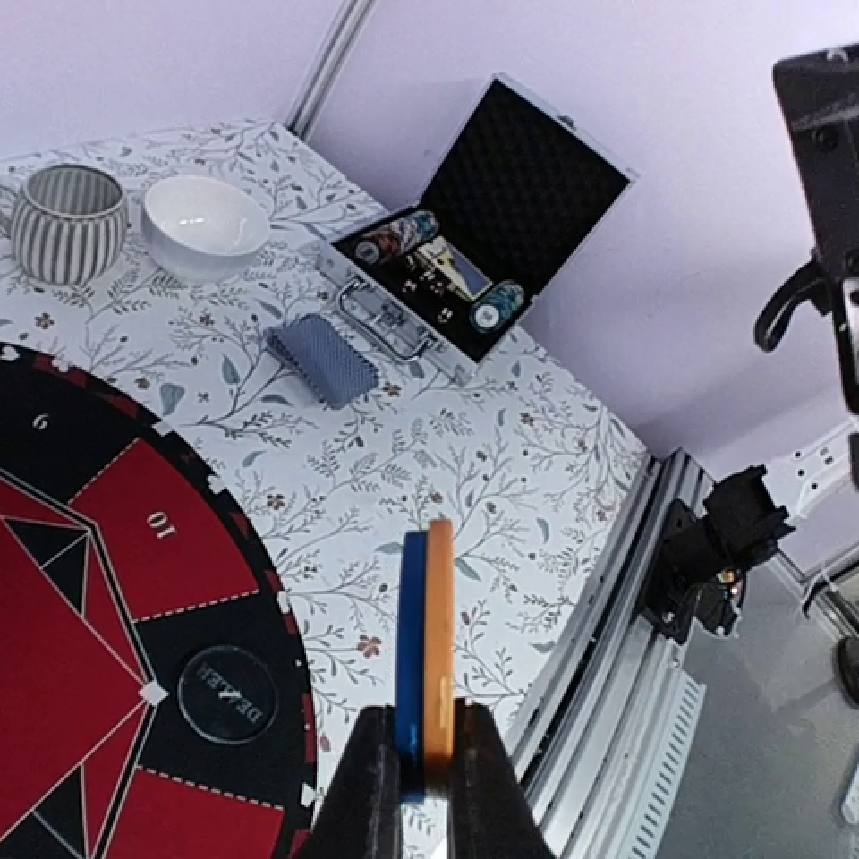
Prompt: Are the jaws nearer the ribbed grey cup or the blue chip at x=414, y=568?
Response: The blue chip

